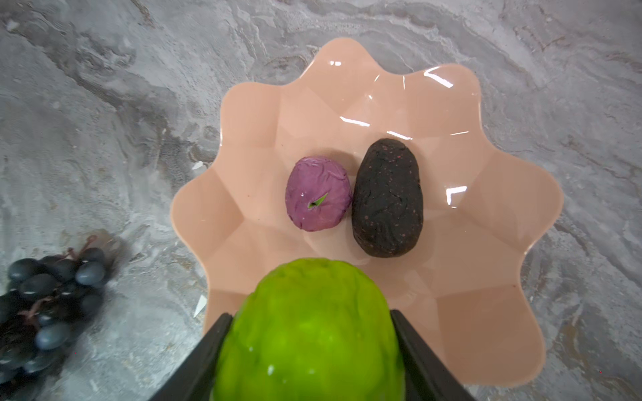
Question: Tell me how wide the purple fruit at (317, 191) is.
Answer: Approx. 5.1 centimetres

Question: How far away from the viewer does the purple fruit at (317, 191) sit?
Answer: Approx. 16.5 centimetres

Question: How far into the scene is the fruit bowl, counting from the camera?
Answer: Approx. 15.9 centimetres

